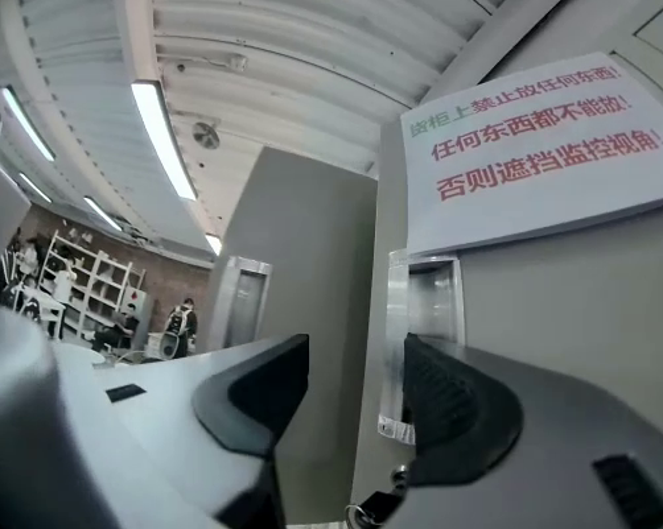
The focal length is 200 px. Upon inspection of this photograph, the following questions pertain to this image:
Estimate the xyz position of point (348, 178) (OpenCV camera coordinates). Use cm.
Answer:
(2.0, -11.1, 24.3)

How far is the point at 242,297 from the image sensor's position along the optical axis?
0.175 m

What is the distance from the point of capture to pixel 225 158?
5.458ft

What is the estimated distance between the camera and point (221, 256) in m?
0.179

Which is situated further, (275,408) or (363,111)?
(363,111)

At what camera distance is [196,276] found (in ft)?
14.598

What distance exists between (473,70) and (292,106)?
3.624 ft

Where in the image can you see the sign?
[552,157]

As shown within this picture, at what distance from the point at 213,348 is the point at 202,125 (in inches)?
51.85

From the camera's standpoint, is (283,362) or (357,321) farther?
(357,321)

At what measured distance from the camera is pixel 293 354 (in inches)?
3.43

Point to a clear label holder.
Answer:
(423,294)

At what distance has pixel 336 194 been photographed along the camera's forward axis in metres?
0.231

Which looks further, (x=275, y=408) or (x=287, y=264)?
(x=287, y=264)

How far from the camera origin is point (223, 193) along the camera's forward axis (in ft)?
7.291

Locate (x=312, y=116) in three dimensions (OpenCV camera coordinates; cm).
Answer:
(-15.7, -101.1, 116.5)

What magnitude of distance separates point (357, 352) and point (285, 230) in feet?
0.463

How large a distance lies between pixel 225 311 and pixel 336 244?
0.411 ft

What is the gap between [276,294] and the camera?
0.604 ft
